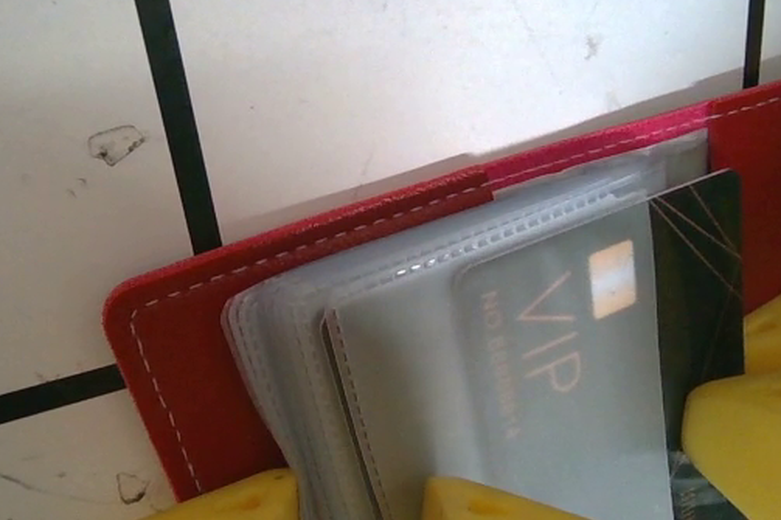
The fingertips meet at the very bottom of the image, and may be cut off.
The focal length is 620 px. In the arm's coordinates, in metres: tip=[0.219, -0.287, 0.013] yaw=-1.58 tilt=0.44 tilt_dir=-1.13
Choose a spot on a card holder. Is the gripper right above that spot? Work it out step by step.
Card holder: at (173, 351)
Where the gripper would land: (366, 502)
Error right in the image ≈ -0.026 m
Error up in the image ≈ 0.028 m
Image right, in the arm's axes = (cos(yaw), sin(yaw)) = (cos(-1.58), sin(-1.58)) = (-0.009, -1.000)
Image up, in the arm's axes = (-sin(yaw), cos(yaw)) = (1.000, -0.009)
Move = error right × image right + error up × image up = -0.026 × (-0.009, -1.000) + 0.028 × (1.000, -0.009) = (0.028, 0.026) m
Target = tip + move = (0.219, -0.287) + (0.028, 0.026) = (0.247, -0.261) m
Distance to move = √(0.028² + 0.026²) = 0.038 m
Lined up (within 0.02 m)? 0.038 ≥ 0.02, so no
